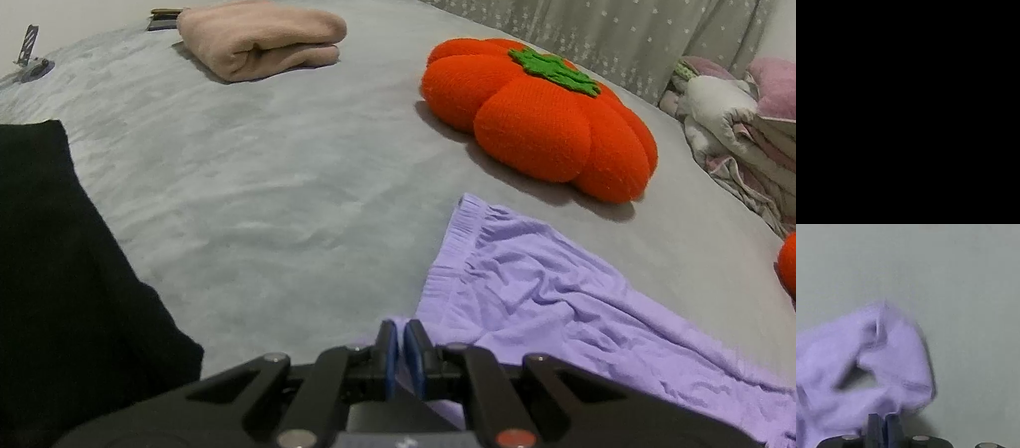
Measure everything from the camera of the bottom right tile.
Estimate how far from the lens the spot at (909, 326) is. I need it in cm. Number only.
24
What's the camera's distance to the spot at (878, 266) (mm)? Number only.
313
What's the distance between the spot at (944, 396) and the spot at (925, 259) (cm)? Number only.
15
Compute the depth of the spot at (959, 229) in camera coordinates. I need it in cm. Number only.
32
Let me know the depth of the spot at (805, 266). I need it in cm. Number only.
36
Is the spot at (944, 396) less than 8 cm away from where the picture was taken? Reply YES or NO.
NO
